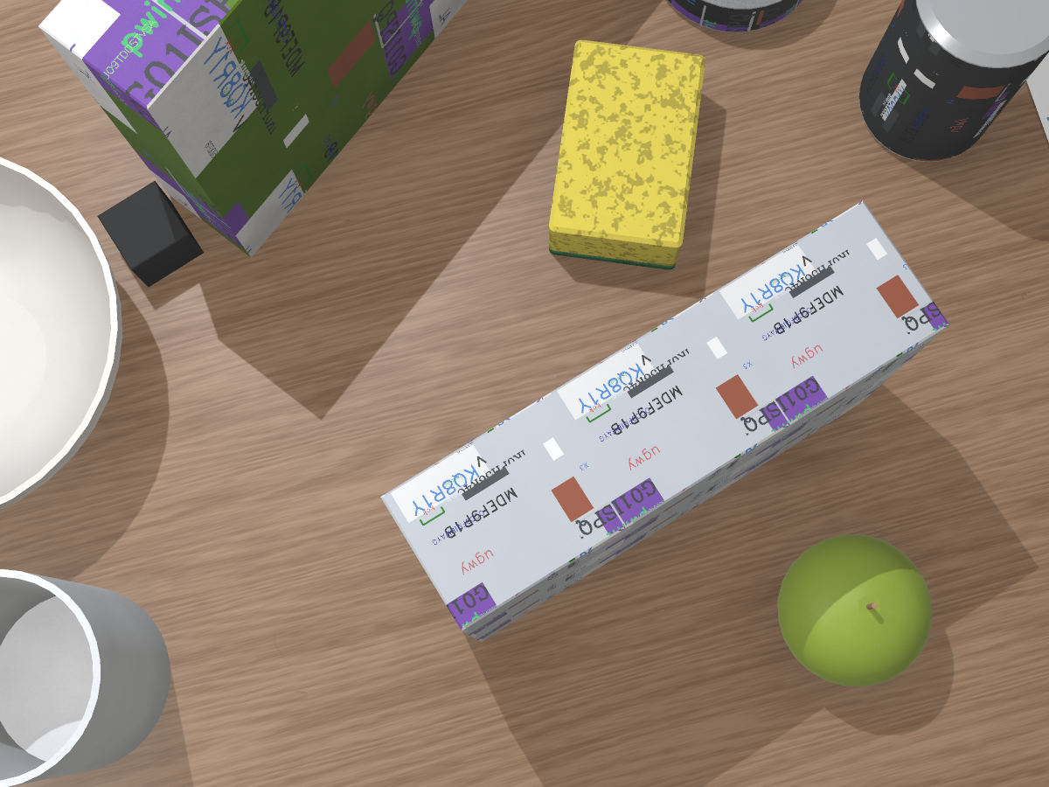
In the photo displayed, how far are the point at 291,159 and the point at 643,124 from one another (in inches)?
6.54

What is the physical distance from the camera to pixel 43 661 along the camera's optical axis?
68.3cm

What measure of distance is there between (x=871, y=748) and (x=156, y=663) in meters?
0.329

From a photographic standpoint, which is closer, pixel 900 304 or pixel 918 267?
pixel 900 304

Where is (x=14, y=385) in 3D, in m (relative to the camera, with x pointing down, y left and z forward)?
(-0.004, 0.247, 0.708)

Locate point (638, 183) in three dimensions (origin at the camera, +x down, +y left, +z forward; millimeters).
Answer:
(-98, -53, 685)

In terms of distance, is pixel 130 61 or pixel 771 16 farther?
pixel 771 16

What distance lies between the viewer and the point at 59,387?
0.706 metres

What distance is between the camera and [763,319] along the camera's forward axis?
547 millimetres

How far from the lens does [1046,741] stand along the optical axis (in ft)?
2.210

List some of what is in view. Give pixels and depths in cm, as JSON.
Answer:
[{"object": "block", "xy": [150, 234], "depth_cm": 69.3}, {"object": "box", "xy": [664, 422], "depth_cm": 54.0}]

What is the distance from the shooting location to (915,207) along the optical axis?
72.3 cm

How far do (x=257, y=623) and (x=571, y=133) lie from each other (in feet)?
0.898

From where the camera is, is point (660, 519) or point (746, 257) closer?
point (660, 519)

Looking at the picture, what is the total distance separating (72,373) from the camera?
70.5 cm

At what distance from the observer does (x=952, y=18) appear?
61.2 centimetres

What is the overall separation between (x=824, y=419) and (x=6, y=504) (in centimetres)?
36.2

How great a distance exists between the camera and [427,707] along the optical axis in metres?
0.680
